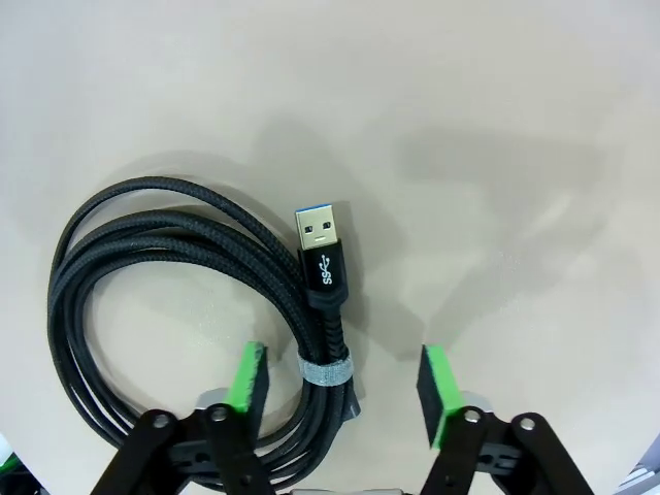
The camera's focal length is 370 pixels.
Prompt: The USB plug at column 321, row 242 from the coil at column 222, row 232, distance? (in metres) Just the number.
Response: 0.033

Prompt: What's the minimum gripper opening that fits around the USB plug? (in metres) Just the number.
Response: 0.014

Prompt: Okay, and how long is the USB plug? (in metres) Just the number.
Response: 0.035

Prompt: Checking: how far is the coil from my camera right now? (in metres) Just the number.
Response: 0.118

